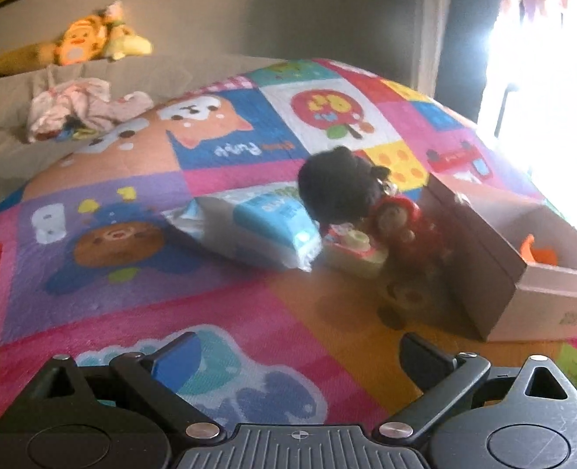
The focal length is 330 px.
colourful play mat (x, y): (131, 309)
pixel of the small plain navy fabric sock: No small plain navy fabric sock visible.
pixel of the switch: Not in frame.
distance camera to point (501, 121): 272.6 centimetres.
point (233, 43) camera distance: 125.7 centimetres.
